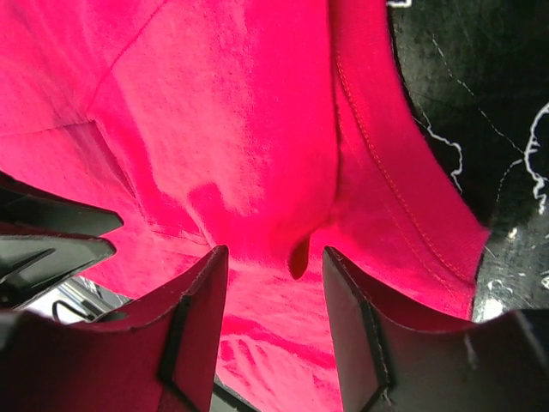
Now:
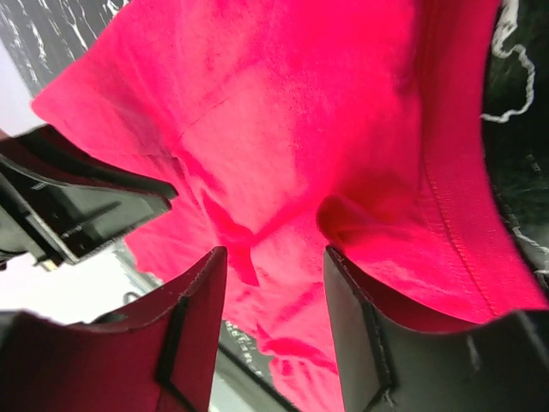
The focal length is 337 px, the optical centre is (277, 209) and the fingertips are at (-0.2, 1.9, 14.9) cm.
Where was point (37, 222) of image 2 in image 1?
out of view
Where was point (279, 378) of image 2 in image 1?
[220, 365]
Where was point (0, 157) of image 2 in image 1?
out of view
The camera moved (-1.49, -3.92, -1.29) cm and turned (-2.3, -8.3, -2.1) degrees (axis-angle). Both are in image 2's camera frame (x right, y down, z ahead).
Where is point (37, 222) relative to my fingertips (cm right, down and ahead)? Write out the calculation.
Same point in image 1: out of view, so can't triangulate
Estimated depth ≈ 24.3 cm
Right of the camera ≈ -17.6 cm
Down from the camera ≈ 1.0 cm
Offset = (right, down, depth) - fingertips = (-17.6, 1.0, 24.3) - (-0.2, 1.9, 14.9) = (-17.4, -0.9, 9.4) cm
Would closing now pinch that exact spot? no
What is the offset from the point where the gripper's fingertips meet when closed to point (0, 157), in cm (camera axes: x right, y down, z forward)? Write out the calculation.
Same point in image 1: out of view, so can't triangulate
Estimated depth ≈ 22.0 cm
Right of the camera ≈ -18.4 cm
Down from the camera ≈ -3.5 cm
Offset = (right, down, depth) - fingertips = (-18.4, -3.5, 22.0) - (-0.2, 1.9, 14.9) = (-18.2, -5.4, 7.1) cm
Would closing now pinch that exact spot? no
